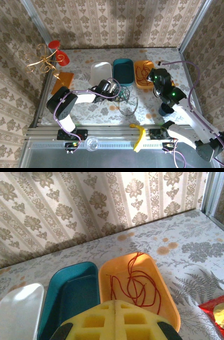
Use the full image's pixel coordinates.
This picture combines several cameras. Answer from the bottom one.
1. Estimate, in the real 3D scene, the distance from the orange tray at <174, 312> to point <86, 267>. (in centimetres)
28.9 cm
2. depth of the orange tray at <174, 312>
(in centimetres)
28.6 cm
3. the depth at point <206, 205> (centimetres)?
54.7 cm
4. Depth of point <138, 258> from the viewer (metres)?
0.419 m
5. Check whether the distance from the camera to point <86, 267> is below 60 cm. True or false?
True
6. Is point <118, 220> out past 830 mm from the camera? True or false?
False
